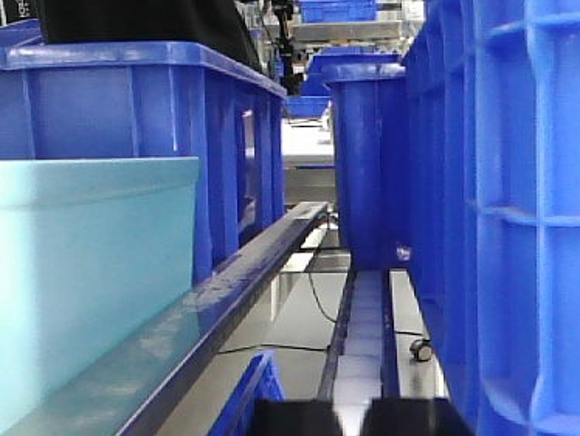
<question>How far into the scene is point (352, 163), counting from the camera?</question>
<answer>I'd say 64.3 cm.</answer>
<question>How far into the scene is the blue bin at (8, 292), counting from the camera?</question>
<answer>I'd say 28.8 cm.</answer>
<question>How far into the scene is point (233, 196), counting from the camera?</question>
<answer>I'd say 60.8 cm.</answer>
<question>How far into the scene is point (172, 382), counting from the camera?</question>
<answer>I'd say 31.8 cm.</answer>
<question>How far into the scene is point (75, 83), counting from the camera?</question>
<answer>I'd say 49.3 cm.</answer>
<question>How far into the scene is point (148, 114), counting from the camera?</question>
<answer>I'd say 49.6 cm.</answer>
